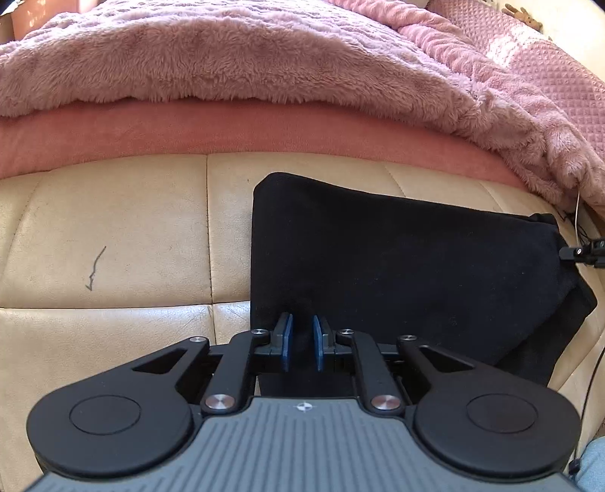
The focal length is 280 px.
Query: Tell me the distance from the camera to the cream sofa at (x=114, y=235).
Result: 7.5 in
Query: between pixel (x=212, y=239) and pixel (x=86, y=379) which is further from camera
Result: Pixel (x=212, y=239)
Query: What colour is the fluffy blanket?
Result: The fluffy blanket is pink.
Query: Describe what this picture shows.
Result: A gripper is held over a folded black garment or cloth on a cream, leather-like padded surface, with pink bedding behind it and part of another gripper at the right edge.
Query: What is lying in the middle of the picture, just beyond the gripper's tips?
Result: It is a folded piece of fabric, possibly a pair of pants.
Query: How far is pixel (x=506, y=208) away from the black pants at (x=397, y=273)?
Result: 11.5 in
